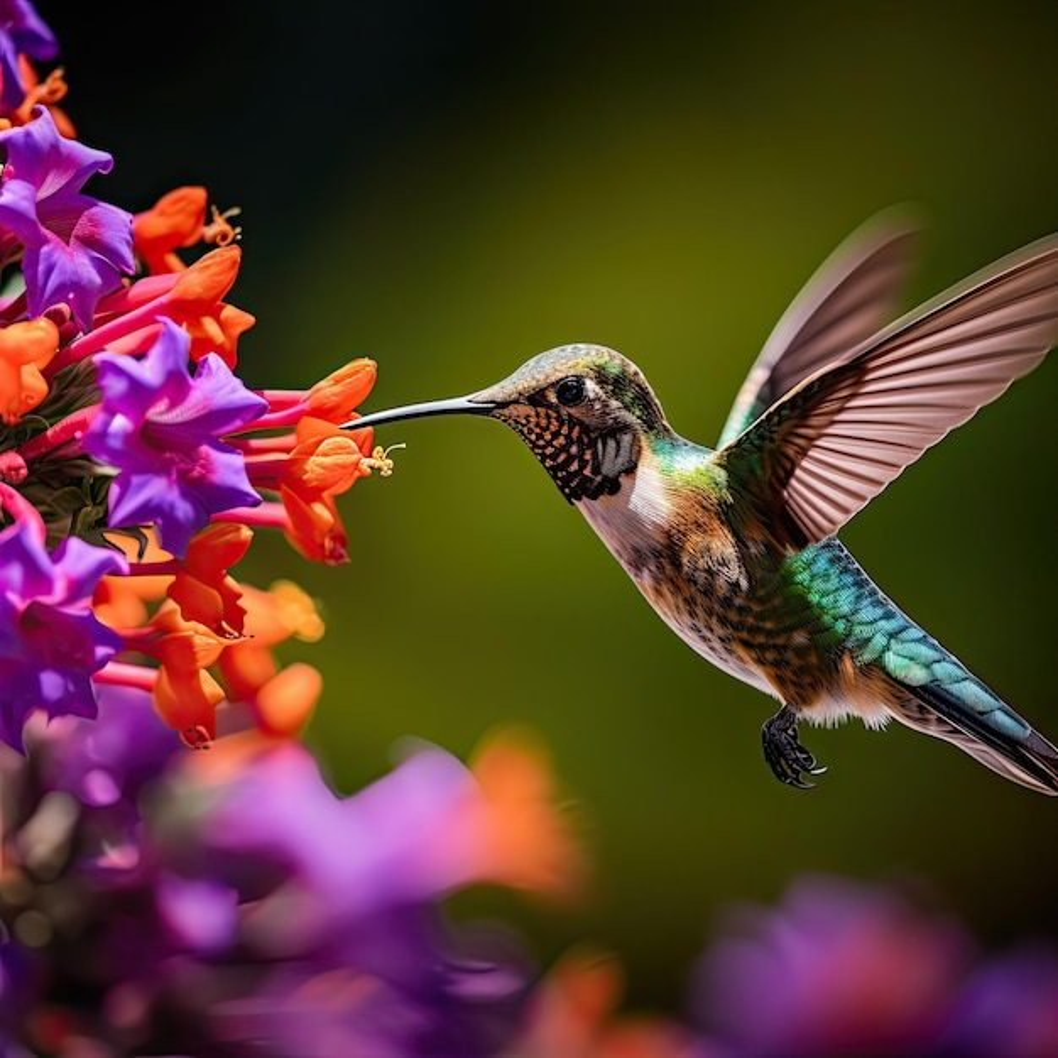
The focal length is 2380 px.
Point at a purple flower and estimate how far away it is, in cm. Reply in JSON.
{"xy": [171, 438], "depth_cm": 28.0}
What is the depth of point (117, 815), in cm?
34.8
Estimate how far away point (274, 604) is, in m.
0.336
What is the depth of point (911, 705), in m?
0.344
